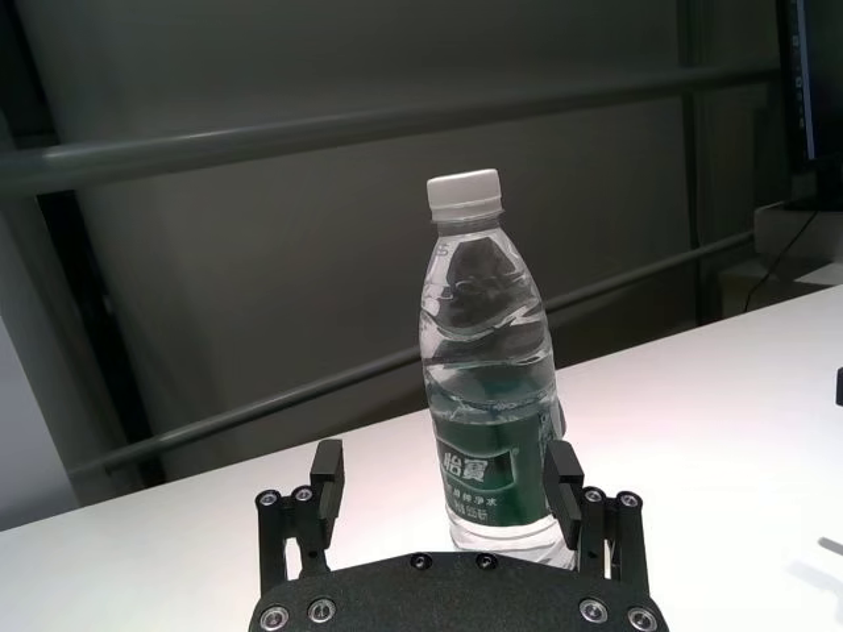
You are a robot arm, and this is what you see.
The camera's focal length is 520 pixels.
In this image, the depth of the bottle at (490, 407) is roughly 22.3 centimetres.
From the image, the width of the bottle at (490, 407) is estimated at 5.9 centimetres.
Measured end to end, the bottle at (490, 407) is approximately 16.9 centimetres.
